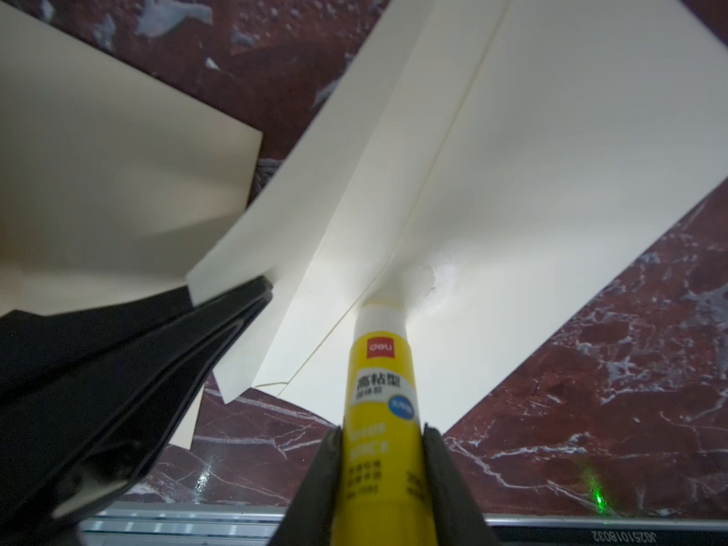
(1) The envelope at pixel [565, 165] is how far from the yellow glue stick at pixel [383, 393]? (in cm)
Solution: Roughly 9.7 centimetres.
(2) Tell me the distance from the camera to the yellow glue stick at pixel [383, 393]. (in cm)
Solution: Roughly 9.5 centimetres.
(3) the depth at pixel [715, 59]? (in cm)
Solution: Roughly 8.6 centimetres.
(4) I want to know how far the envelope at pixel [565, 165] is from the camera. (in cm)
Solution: Roughly 10.5 centimetres.
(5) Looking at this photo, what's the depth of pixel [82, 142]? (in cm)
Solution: Roughly 12.2 centimetres.
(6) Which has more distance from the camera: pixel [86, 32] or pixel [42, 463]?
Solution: Pixel [86, 32].
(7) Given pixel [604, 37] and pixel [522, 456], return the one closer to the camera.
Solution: Pixel [604, 37].
